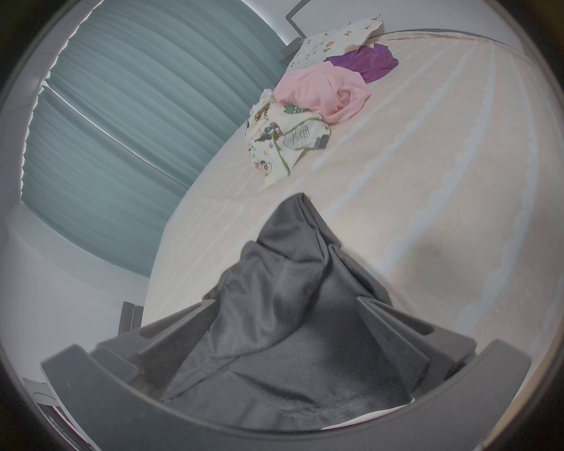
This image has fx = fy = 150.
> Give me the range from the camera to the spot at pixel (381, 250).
Around 11.1 centimetres.
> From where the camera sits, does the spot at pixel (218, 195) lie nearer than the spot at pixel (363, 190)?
No.
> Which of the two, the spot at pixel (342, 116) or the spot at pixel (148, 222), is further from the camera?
The spot at pixel (148, 222).
